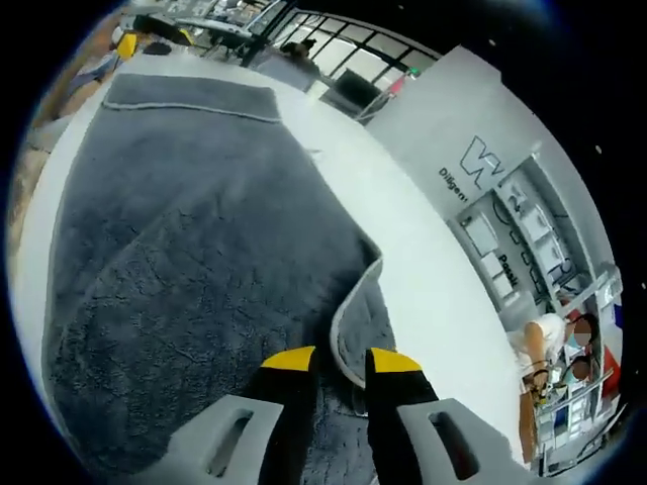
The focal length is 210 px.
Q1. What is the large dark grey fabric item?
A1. A towel

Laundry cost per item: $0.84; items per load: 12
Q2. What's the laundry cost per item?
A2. The laundry cost per item is $0.84.

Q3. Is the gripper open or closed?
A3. Partly open

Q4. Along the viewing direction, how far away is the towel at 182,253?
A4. 11.1 cm

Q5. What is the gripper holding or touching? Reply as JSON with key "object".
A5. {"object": "grey towel"}

